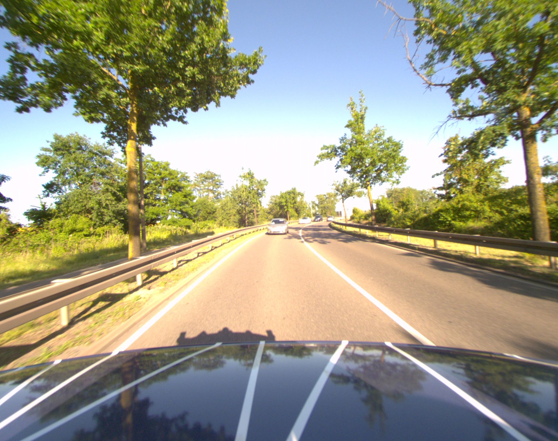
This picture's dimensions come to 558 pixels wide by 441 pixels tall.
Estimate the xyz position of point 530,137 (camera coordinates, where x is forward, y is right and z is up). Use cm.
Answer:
(672, 642, 212)

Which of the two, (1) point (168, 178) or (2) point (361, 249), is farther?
(1) point (168, 178)

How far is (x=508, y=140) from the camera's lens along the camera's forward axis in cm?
695

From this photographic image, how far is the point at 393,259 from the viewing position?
9.38 metres

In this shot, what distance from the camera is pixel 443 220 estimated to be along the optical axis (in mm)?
15292

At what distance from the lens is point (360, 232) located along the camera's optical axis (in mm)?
19870

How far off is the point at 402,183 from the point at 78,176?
26.9 metres

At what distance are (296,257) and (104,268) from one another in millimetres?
7364

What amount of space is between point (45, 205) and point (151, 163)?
43.7 feet

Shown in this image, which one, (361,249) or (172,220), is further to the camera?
(172,220)

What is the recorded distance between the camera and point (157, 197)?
32828 mm

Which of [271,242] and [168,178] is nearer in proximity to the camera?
[271,242]

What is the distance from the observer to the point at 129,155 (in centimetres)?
624

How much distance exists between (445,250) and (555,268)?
4.30m

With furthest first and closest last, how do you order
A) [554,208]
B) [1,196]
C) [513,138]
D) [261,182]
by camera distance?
[261,182] > [1,196] > [554,208] > [513,138]

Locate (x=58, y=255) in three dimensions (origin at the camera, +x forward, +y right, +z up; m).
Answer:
(10.92, -10.48, -1.65)

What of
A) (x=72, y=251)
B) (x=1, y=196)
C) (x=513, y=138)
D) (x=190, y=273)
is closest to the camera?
(x=190, y=273)

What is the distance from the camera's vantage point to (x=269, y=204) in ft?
251

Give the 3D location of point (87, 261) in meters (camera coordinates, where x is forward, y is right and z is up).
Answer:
(10.17, -8.40, -1.79)

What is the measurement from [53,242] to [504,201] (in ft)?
88.6

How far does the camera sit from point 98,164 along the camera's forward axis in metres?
22.3

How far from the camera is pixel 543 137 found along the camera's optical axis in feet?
21.7

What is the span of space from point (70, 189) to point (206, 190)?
3103cm
